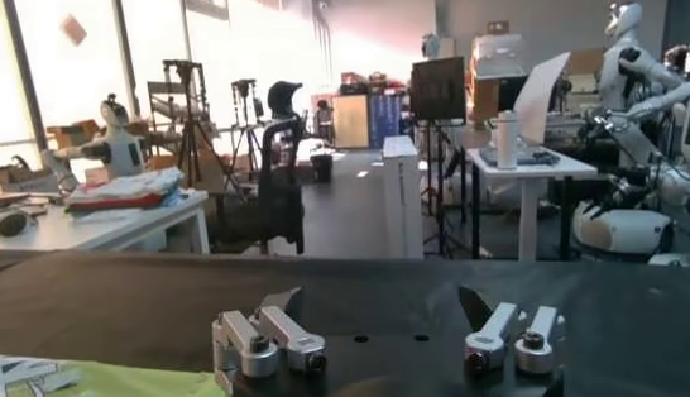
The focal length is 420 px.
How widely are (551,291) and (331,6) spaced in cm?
763.0

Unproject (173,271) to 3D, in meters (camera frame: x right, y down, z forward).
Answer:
(-0.309, 0.131, 0.765)

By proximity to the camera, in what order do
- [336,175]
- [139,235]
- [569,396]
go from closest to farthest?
[569,396] < [139,235] < [336,175]

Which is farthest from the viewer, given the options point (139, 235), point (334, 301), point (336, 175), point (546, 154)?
point (336, 175)

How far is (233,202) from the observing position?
220.0 cm

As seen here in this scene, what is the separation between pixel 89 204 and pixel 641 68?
8.932 feet

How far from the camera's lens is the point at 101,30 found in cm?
463.6

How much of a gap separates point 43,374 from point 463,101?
2.034 meters

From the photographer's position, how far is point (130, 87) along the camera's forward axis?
4.989 metres

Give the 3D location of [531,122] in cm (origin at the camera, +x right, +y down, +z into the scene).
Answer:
(108.0, -44.2, 236.0)

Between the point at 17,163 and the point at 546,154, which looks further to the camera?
the point at 17,163

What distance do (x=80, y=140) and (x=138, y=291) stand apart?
3.970m

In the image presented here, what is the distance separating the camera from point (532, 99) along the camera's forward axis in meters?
2.457

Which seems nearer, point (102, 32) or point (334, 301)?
point (334, 301)

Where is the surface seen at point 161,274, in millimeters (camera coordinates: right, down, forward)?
(-325, 135, 751)

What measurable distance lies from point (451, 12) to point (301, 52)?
3.025 metres

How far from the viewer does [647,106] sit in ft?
7.247

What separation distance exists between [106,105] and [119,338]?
282.8 centimetres

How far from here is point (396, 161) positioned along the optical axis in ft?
4.353

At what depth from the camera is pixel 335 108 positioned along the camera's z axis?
8014 millimetres

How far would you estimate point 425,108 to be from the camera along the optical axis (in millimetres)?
2320

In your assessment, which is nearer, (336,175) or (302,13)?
(336,175)

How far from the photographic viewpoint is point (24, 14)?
3.880m
